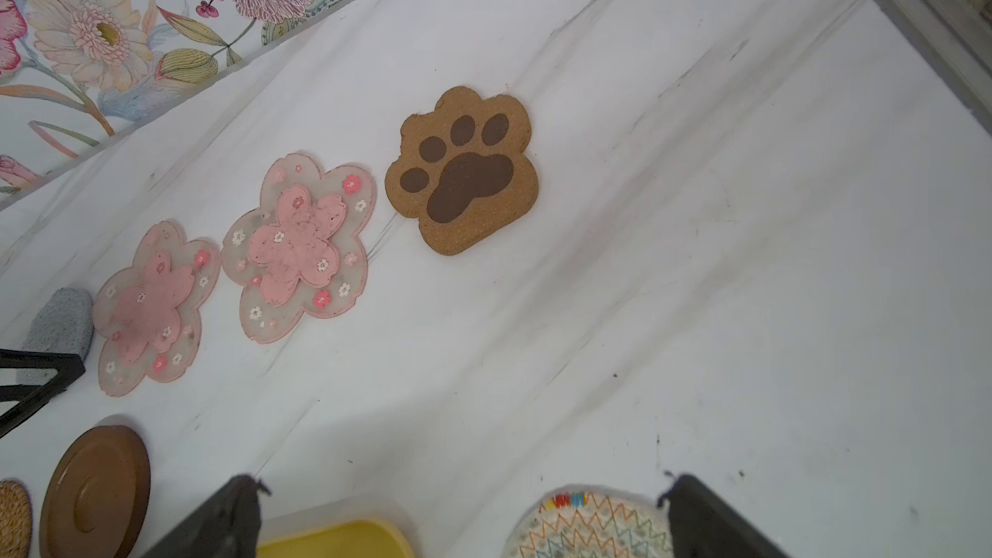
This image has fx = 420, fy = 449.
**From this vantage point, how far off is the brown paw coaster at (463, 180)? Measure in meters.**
0.300 meters

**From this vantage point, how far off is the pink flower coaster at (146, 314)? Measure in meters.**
0.383 meters

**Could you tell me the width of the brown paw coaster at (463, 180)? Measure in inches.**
4.5 inches

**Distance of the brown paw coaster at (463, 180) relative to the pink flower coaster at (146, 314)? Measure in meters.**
0.319 meters

